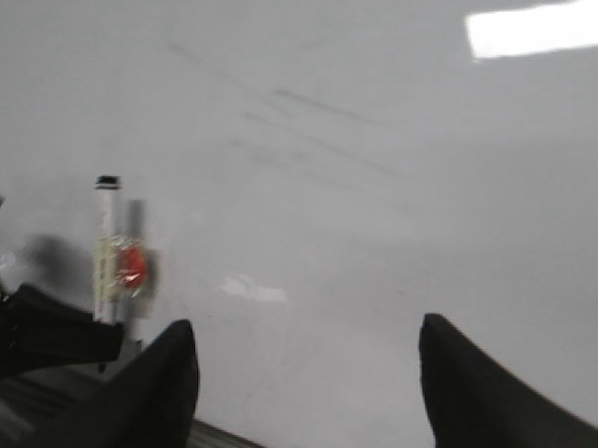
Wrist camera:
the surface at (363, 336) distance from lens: 27.3 centimeters
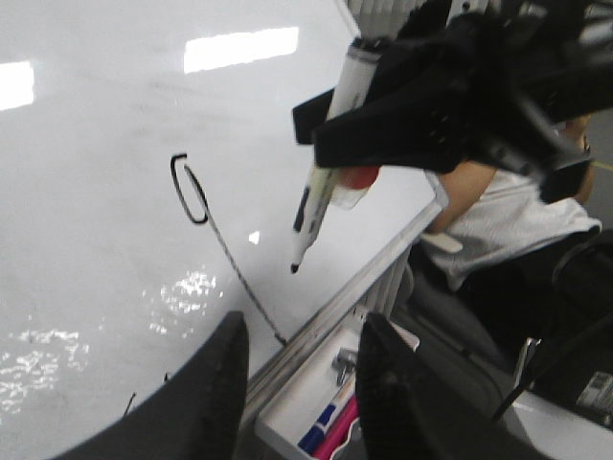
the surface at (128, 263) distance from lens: 29.9 centimeters
